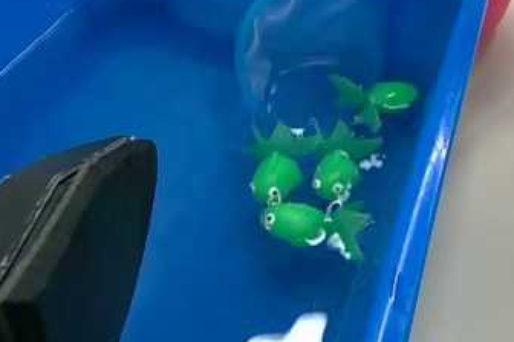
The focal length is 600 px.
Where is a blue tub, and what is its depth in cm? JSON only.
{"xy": [75, 26], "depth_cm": 27.6}
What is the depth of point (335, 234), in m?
0.211
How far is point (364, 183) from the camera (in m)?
0.236
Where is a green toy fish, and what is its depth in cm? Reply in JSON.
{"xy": [294, 223], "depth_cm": 20.2}
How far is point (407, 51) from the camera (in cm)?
26.3
